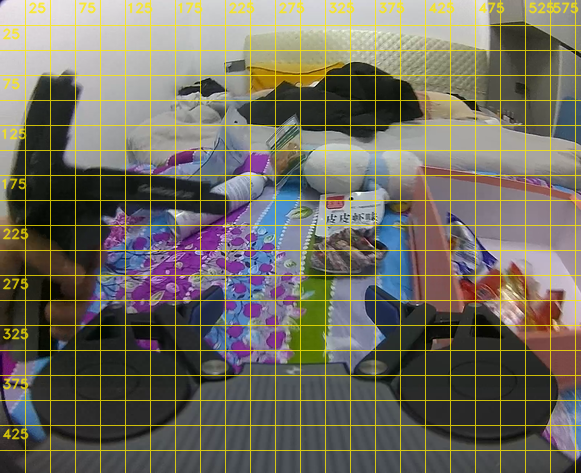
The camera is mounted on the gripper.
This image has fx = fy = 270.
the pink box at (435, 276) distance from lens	22.9 centimeters
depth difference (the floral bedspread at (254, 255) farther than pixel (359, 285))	7.3 centimeters
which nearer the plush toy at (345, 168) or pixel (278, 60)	The plush toy at (345, 168)
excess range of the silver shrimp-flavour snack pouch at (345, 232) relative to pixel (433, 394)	36.8 centimeters
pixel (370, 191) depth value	47.0 centimeters
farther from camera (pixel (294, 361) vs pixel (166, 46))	Pixel (166, 46)
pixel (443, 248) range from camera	21.7 centimeters
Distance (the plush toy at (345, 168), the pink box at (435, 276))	27.8 centimeters
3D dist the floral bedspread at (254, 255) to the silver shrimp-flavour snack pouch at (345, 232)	14.4 centimeters
